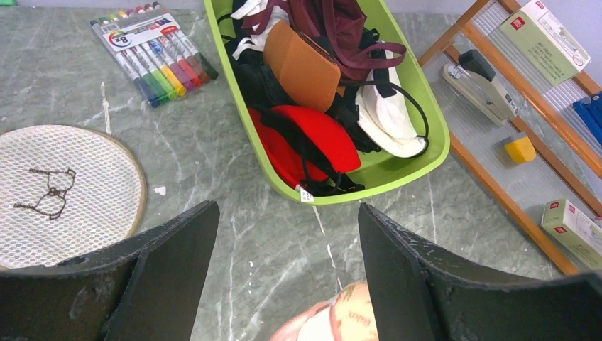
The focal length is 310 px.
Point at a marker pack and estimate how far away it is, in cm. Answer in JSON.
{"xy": [164, 63], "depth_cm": 40.0}
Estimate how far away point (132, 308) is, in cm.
7.4
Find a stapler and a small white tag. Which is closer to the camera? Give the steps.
Stapler: at (473, 78), depth: about 53.0 cm
Small white tag: at (306, 195), depth: about 32.0 cm
Compare the depths: 32.0 < 53.0
Closer: small white tag
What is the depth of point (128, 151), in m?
0.351
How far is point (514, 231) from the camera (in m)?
0.505
